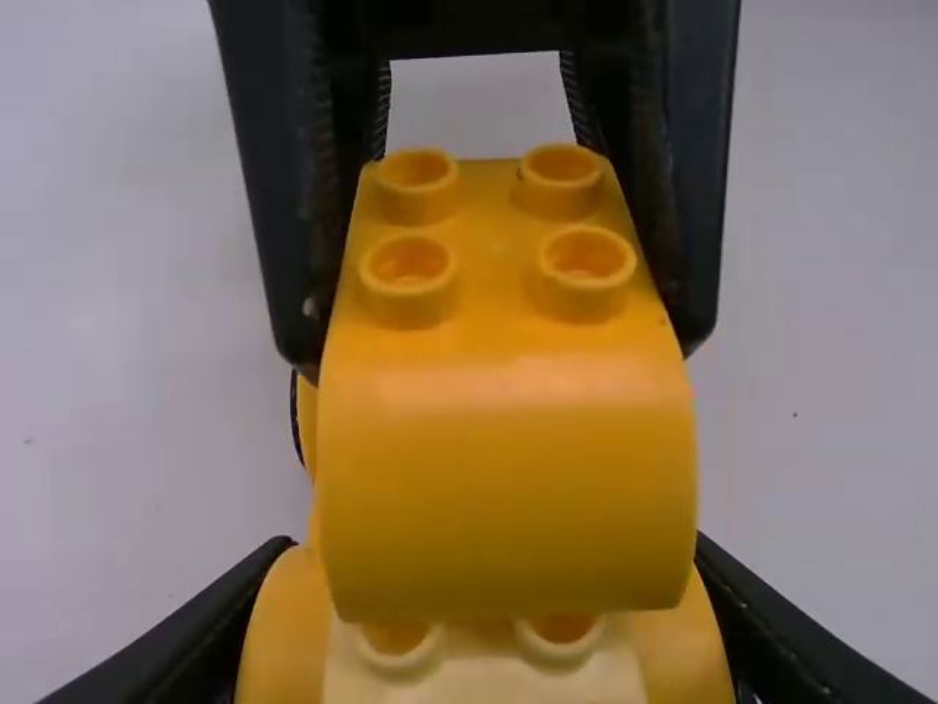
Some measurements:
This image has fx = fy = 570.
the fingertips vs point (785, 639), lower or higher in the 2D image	higher
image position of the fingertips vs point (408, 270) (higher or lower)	lower
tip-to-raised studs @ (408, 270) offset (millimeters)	8 to the left, 54 up and 12 back
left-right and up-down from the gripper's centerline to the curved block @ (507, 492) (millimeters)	2 to the right and 40 up
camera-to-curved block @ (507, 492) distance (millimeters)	50
